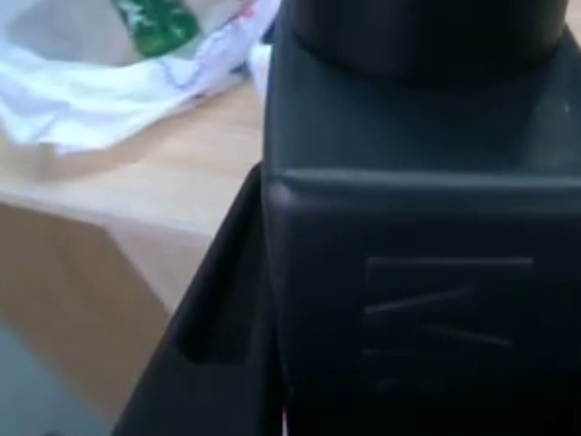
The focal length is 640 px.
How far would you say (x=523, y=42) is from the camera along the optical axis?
0.066 metres

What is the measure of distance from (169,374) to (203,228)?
0.358m

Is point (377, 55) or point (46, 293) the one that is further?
point (46, 293)

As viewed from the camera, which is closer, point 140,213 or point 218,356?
point 218,356

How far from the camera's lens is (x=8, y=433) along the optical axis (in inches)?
62.86

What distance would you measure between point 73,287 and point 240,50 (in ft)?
3.176

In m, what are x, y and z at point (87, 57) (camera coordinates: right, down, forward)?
(-0.219, -0.174, 0.713)

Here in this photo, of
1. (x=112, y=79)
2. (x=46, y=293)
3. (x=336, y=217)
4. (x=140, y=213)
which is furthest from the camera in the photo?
(x=46, y=293)

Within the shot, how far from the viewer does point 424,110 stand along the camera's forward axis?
65mm

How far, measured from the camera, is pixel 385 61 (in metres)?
0.067

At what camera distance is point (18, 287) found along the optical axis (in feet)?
3.975

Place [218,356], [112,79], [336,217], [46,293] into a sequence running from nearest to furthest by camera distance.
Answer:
[336,217] < [218,356] < [112,79] < [46,293]

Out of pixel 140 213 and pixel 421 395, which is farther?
pixel 140 213

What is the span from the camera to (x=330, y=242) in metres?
0.063

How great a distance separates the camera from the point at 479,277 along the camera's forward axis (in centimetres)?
6.4

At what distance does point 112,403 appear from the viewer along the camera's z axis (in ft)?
4.879

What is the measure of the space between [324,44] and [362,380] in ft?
0.131

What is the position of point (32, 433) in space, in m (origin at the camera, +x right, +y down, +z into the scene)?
(-0.603, 0.508, 1.581)

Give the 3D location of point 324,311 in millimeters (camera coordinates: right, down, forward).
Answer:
(4, 10, 70)

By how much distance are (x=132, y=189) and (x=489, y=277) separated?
1.531 feet

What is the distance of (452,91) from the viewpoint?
0.221 feet

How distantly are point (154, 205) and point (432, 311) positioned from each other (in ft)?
1.403
